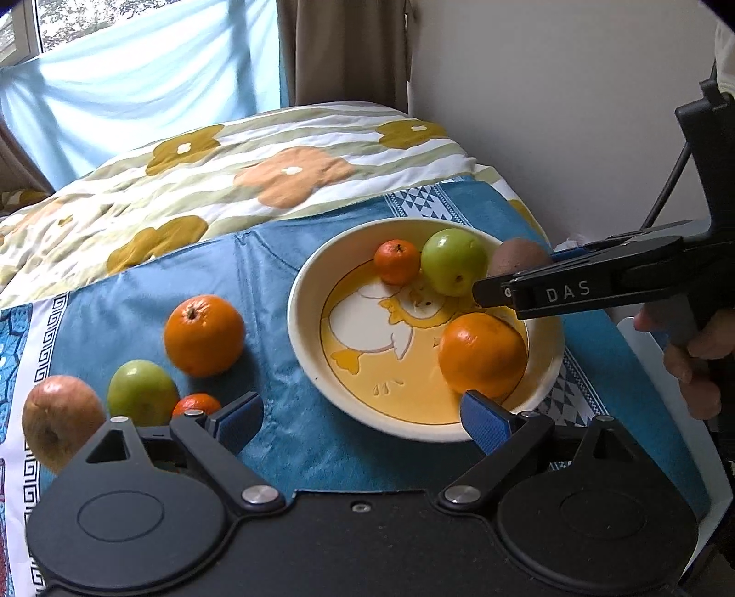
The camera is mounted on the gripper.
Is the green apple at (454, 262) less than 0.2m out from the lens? nope
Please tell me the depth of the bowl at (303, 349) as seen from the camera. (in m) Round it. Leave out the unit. 0.21
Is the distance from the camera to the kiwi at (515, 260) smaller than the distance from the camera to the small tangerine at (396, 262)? yep
